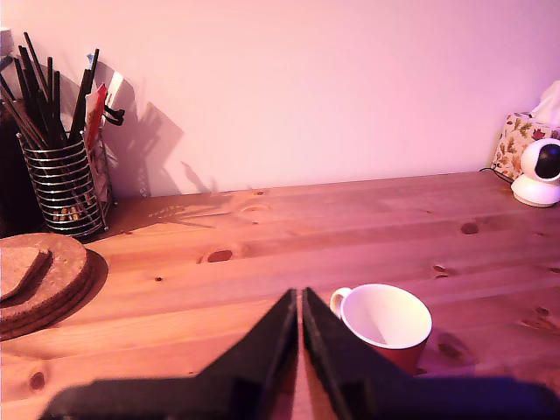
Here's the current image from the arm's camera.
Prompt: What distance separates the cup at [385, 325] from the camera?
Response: about 41.0 cm

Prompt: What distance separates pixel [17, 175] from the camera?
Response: about 59.0 cm

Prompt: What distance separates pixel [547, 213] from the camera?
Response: about 73.0 cm

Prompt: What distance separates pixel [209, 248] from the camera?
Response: about 62.9 cm

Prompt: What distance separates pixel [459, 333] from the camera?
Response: about 46.8 cm

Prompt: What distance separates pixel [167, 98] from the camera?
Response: about 65.7 cm

